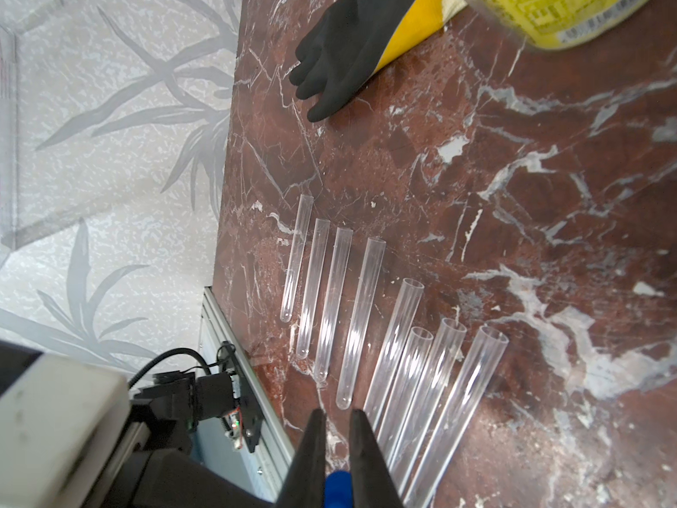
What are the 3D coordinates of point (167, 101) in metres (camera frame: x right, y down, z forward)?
(-0.345, -0.288, 0.585)

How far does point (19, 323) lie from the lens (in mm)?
561

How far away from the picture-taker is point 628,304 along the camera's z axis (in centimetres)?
12.6

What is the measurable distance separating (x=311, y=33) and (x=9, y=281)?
0.685m

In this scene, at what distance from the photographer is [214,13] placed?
58.2 cm

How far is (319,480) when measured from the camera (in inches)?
2.63

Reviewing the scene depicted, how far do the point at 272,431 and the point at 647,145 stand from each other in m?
0.439

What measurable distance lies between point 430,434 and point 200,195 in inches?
25.47

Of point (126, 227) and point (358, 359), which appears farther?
point (126, 227)

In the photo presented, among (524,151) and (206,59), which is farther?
(206,59)

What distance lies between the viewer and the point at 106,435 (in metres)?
0.080

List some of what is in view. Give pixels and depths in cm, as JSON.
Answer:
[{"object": "empty tubes", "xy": [363, 314], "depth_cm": 25.9}]

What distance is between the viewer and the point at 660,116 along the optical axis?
0.120 m

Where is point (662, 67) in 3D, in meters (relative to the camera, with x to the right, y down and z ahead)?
(0.132, -0.071, 0.120)

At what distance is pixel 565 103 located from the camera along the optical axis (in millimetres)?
145

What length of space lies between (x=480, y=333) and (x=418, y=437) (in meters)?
0.089

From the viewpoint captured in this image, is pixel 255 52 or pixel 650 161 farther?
pixel 255 52

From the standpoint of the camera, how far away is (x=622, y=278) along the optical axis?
0.418ft
